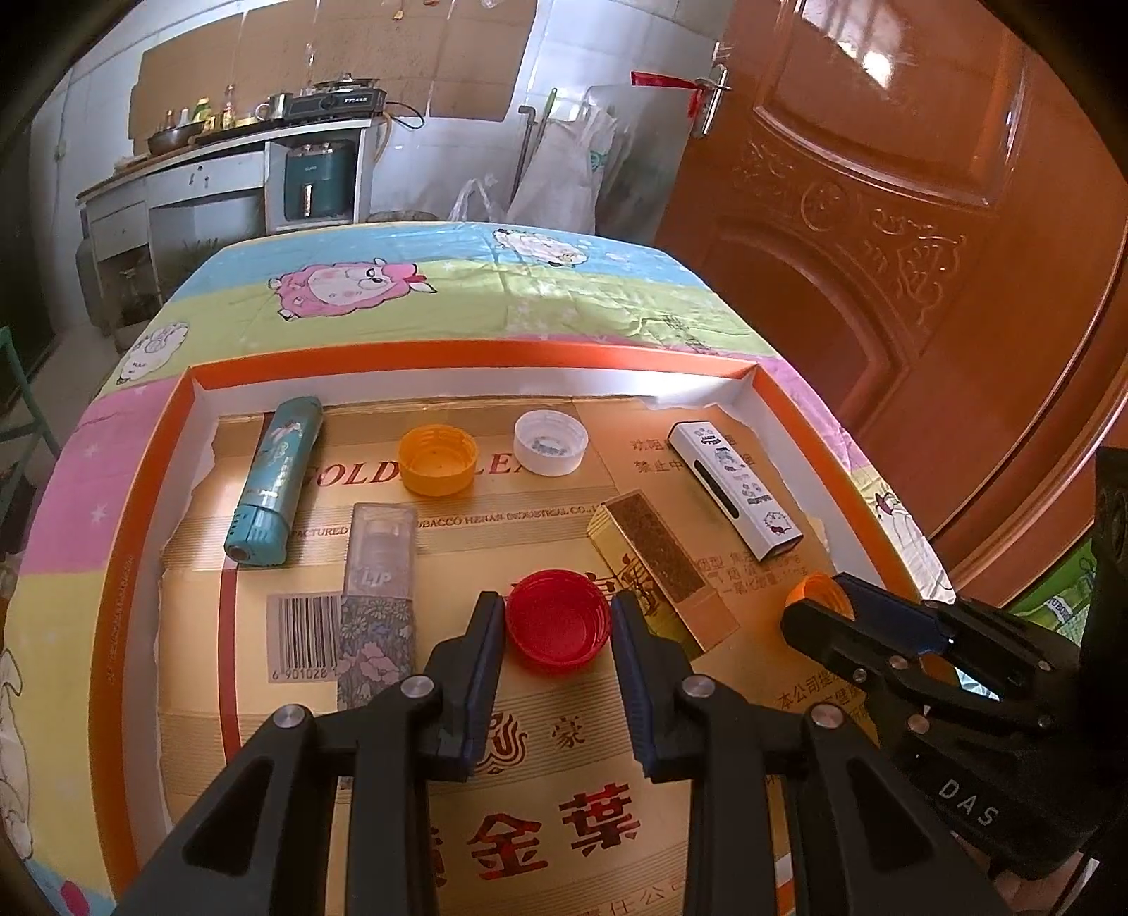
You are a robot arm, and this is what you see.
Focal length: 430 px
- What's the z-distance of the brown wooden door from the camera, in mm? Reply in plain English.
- Measured from the camera, the brown wooden door is 389 mm away.
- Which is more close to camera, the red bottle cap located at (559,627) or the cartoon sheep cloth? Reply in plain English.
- Of the red bottle cap located at (559,627) and the cartoon sheep cloth, the shallower in depth is the red bottle cap.
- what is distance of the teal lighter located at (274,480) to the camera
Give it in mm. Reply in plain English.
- Looking through the camera, the teal lighter located at (274,480) is about 127 mm away.
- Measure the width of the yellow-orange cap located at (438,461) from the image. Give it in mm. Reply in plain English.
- The yellow-orange cap located at (438,461) has a width of 29 mm.
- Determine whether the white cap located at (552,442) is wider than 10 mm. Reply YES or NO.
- YES
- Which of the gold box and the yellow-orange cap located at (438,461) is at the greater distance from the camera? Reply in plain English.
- Out of the gold box and the yellow-orange cap located at (438,461), the one further from the camera is the yellow-orange cap.
